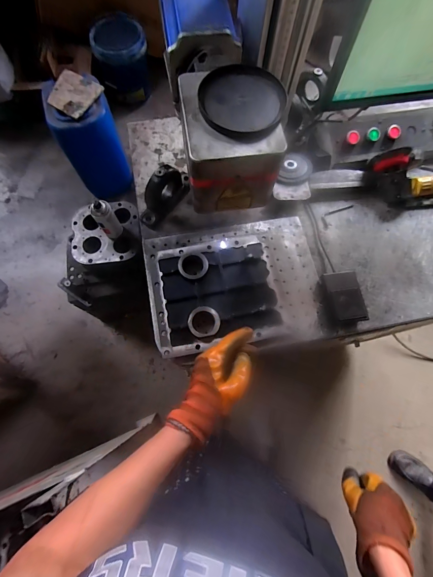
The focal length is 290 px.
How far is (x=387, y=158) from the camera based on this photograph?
24.77 inches

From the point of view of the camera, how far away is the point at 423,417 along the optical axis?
1285 millimetres

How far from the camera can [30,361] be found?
1.232 meters

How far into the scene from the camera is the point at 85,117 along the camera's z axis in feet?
3.756

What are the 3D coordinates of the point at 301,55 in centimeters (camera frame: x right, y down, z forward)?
(12.1, -33.1, 41.6)

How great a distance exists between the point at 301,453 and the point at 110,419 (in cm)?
77.4

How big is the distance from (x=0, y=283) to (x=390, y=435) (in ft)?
5.165

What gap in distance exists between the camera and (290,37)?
0.392m

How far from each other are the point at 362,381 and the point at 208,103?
1320mm

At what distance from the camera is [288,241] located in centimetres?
62.6

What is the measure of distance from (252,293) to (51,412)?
109.1cm

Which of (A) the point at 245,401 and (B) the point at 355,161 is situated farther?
(A) the point at 245,401

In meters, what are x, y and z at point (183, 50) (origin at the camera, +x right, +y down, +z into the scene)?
(-0.042, -0.302, 0.373)

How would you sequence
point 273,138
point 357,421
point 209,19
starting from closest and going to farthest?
point 273,138, point 209,19, point 357,421

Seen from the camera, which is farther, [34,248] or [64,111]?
[34,248]

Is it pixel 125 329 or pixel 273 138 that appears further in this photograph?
pixel 125 329

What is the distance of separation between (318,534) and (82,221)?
4.305 ft

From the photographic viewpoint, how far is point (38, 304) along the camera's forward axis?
4.271 ft

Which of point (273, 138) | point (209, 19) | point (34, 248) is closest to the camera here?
point (273, 138)

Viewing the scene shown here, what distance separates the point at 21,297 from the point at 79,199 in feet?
1.828

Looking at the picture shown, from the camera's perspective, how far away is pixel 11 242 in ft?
4.593

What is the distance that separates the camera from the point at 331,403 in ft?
3.907

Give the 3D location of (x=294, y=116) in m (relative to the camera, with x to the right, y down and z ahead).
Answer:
(0.176, -0.386, 0.657)
